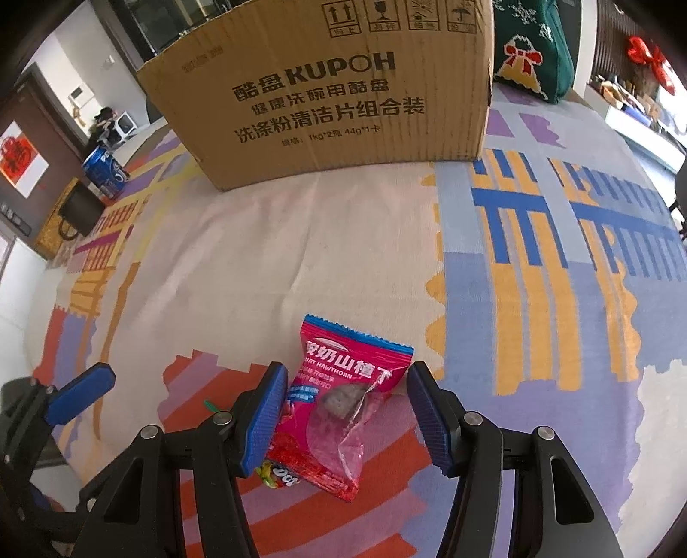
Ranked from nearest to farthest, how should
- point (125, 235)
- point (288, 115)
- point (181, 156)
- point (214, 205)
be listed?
1. point (288, 115)
2. point (214, 205)
3. point (125, 235)
4. point (181, 156)

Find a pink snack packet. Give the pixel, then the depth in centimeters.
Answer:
(344, 404), 10.4 centimeters

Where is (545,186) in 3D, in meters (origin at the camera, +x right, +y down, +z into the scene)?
(0.153, -0.085, 0.150)

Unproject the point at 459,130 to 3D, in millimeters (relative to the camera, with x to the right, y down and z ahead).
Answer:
(76, -113, 143)

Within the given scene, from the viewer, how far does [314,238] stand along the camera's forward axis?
0.168m

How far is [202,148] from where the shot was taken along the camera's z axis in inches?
6.38

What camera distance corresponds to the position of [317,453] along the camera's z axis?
3.78 inches

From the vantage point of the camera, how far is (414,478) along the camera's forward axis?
0.329 feet

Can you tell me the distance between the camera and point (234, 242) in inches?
7.26

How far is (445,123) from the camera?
141 millimetres

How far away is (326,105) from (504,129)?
17.5 centimetres

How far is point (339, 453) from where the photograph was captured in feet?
0.318

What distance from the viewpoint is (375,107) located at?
0.136 m

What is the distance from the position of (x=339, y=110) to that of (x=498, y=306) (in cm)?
15.2

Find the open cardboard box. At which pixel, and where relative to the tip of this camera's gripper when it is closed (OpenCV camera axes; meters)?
(331, 95), offset (-0.011, -0.160, -0.001)

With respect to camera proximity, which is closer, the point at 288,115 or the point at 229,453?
the point at 229,453

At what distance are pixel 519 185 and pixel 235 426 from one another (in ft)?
0.724

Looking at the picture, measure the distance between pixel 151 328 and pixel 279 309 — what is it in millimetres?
122

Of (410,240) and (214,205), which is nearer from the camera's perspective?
(410,240)

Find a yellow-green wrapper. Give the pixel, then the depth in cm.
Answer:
(275, 479), 9.3 cm
